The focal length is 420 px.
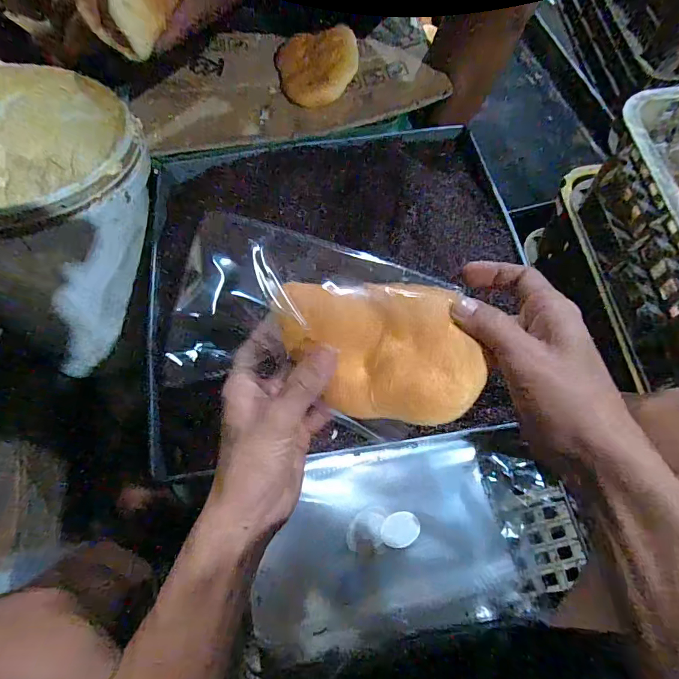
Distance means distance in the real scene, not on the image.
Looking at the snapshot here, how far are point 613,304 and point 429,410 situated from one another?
38.6 centimetres

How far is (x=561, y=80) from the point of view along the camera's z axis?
1000 millimetres

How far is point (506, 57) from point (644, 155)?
2.622 ft

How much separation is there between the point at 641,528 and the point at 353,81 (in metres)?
0.656

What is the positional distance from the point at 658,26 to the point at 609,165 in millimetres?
634

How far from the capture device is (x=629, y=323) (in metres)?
0.481

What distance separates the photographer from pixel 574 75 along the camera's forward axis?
3.223 ft

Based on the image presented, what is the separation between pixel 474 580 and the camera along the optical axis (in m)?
0.388

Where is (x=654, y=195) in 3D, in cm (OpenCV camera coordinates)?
(32.0, -14.6, 42.6)

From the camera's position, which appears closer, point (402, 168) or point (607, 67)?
point (402, 168)

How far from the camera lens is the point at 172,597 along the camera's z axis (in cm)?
23.2

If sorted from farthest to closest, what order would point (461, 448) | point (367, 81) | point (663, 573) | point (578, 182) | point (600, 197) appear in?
point (367, 81) > point (578, 182) > point (600, 197) > point (461, 448) > point (663, 573)

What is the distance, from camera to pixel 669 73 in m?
0.850

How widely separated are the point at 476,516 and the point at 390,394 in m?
0.233

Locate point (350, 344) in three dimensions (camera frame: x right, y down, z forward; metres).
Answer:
(0.007, 0.003, 0.266)

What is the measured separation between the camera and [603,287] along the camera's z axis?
20.31 inches

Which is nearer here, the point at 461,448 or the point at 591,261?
the point at 461,448

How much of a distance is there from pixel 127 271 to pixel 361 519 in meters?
0.462

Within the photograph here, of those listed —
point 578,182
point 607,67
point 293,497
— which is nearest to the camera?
point 293,497

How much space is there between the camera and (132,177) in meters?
0.522

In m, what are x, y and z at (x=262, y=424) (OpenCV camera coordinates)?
(-0.047, 0.052, 0.255)

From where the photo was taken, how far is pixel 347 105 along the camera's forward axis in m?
0.625
